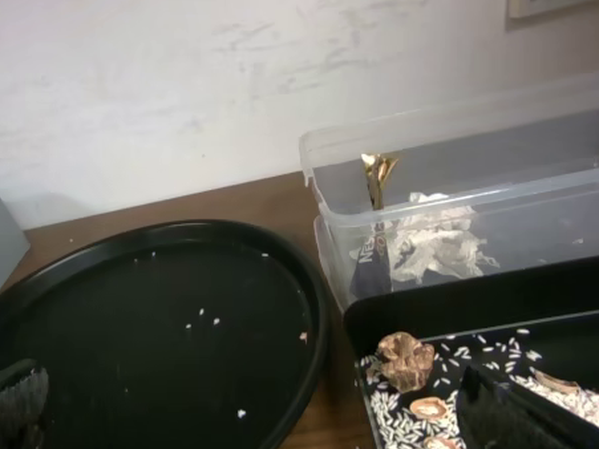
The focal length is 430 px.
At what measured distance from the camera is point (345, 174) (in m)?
0.466

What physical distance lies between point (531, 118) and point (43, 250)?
24.37 inches

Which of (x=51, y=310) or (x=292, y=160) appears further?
(x=292, y=160)

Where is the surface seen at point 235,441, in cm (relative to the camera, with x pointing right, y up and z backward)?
(-4.1, -14.0, -27.3)

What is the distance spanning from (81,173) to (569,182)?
1.857ft

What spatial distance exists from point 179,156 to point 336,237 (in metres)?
0.367

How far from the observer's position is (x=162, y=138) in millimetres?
578

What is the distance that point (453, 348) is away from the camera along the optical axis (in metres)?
0.315

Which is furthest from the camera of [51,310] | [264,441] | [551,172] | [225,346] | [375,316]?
[551,172]

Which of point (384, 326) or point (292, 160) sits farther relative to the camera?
point (292, 160)

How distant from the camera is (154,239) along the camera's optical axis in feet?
1.658

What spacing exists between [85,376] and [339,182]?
1.000ft

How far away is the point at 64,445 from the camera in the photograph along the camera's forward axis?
11.25 inches

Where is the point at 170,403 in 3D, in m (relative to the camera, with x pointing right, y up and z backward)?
(-0.095, -0.131, -0.306)

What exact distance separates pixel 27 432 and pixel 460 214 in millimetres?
267

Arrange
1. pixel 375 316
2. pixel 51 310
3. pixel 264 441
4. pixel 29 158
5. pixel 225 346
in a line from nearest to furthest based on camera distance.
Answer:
pixel 264 441 → pixel 375 316 → pixel 225 346 → pixel 51 310 → pixel 29 158

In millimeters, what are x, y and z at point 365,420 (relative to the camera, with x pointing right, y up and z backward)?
(41, -125, -279)

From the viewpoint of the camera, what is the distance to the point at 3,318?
0.419m

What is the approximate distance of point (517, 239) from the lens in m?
0.319

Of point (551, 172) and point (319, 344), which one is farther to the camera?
point (551, 172)

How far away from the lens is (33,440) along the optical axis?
0.276ft

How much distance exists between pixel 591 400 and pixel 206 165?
48.8 centimetres

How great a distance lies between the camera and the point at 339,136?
446 mm
